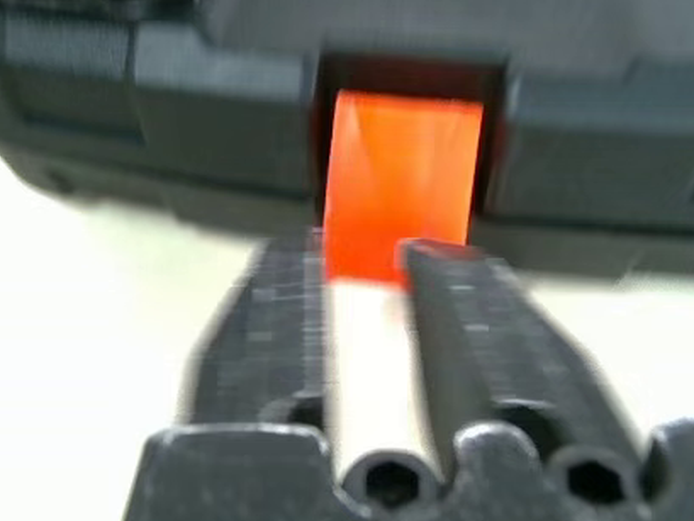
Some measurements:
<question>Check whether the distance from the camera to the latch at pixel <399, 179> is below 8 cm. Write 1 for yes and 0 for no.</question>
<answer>0</answer>
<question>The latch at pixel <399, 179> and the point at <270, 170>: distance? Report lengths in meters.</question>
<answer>approx 0.031 m</answer>
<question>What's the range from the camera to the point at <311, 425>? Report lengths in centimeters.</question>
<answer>The camera is 6.9 cm from the point at <311, 425>.</answer>
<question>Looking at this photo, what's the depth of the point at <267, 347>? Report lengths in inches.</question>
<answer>I'd estimate 2.9 in.</answer>
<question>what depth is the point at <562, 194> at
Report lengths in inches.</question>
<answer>The camera is 5.4 in from the point at <562, 194>.</answer>
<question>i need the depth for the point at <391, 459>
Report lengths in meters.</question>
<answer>About 0.062 m from the camera.</answer>
